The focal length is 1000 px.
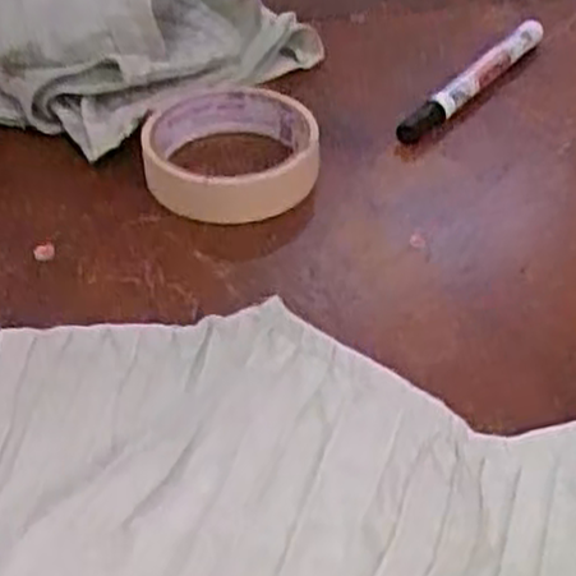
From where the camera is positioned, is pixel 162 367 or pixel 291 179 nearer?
pixel 162 367

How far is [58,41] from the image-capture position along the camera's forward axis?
51.7cm

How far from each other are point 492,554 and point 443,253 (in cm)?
17.3

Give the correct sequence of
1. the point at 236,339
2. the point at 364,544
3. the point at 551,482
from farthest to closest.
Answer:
the point at 236,339, the point at 551,482, the point at 364,544

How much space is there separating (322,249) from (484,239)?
0.256 ft

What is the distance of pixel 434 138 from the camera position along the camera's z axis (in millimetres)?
541

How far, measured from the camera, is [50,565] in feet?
1.00

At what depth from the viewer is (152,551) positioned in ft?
0.99

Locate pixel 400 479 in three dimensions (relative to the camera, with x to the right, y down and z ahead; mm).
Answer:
(37, 63, 328)

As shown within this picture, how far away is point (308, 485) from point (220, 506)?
0.03 metres

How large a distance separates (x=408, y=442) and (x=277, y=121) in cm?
25.6

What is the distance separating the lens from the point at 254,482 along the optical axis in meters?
0.32

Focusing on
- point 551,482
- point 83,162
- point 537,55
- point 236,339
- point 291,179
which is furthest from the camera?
point 537,55

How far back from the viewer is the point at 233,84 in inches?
21.97

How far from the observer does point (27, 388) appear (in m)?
0.39

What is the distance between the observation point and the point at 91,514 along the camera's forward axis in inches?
12.66

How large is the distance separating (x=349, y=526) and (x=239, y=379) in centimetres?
8.1

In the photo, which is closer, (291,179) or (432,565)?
(432,565)

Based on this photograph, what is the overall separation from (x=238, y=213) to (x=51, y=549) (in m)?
0.22

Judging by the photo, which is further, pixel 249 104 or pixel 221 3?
pixel 221 3

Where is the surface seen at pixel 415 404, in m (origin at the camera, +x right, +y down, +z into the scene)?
(0.045, 0.041, 0.353)

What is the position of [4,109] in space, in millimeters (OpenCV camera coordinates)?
(-155, -98, 550)

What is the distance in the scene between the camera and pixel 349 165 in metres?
0.53
